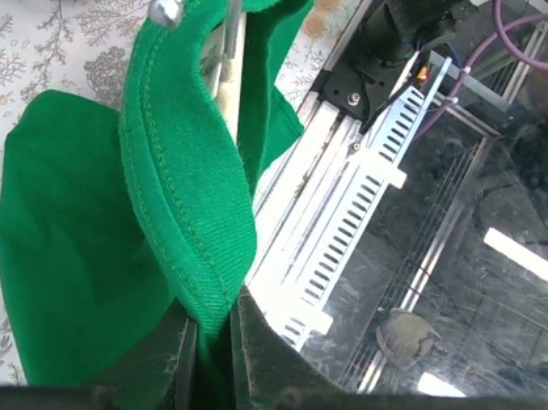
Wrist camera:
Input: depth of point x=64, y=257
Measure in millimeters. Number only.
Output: 462
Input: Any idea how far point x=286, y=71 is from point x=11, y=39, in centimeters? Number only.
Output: 29.4
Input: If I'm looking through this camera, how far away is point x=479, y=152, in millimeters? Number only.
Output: 639
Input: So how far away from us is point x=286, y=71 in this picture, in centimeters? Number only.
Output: 58.3
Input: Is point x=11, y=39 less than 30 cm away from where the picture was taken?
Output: no
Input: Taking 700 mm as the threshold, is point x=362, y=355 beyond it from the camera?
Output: no
